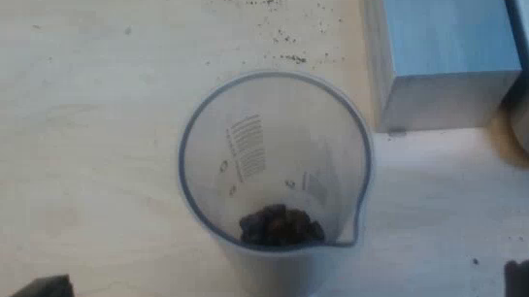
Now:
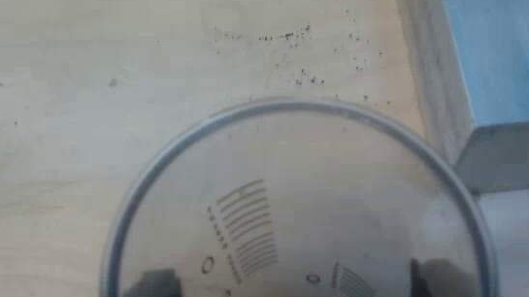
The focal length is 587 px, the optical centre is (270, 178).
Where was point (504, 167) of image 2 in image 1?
[418, 109]
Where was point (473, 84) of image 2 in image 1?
[398, 47]
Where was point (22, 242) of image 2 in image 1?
[58, 149]
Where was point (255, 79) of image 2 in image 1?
[242, 34]
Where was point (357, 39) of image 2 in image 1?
[323, 8]
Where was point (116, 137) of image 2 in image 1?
[132, 74]
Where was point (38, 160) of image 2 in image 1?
[69, 88]
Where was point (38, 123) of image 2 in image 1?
[69, 59]
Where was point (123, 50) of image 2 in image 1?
[137, 5]
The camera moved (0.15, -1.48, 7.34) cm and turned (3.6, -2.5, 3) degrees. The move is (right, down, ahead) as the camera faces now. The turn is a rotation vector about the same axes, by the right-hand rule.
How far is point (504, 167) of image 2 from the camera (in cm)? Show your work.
Match in image 1: (418, 109)
Lens distortion: small
Without the rotation = (418, 109) rotated by (-3.6, 2.5, -3) degrees = (442, 137)
Parallax in x = 442 - 504 = -62 px
Pixels from centre = 442 - 270 = 172 px
Depth = (focal length · move right - pixels from centre · move ahead) / parallax = (587 · 0.15 - 172 · 7.34) / (-62) = (88.05 - 1262.48) / (-62) = -1174.43 / (-62) = 18.9 cm
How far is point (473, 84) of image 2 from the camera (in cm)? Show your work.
Match in image 1: (398, 47)
Lens distortion: small
Without the rotation = (398, 47) rotated by (-3.6, 2.5, -3) degrees = (417, 77)
Parallax in x = 417 - 473 = -56 px
Pixels from centre = 417 - 270 = 147 px
Depth = (focal length · move right - pixels from centre · move ahead) / parallax = (587 · 0.15 - 147 · 7.34) / (-56) = (88.05 - 1078.98) / (-56) = -990.93 / (-56) = 17.7 cm
